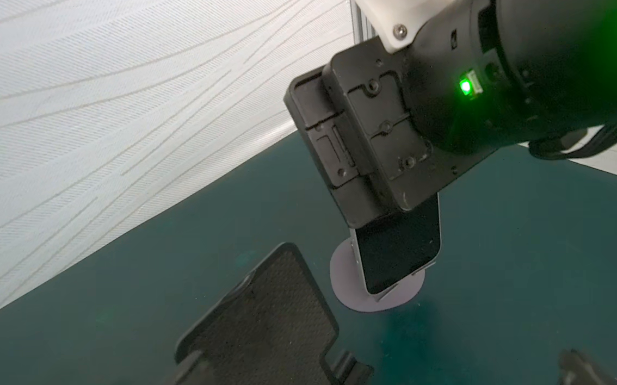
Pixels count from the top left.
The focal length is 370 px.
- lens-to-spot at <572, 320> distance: 246 mm
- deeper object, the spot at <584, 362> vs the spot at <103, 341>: The spot at <103, 341>
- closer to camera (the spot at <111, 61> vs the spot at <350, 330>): The spot at <350, 330>
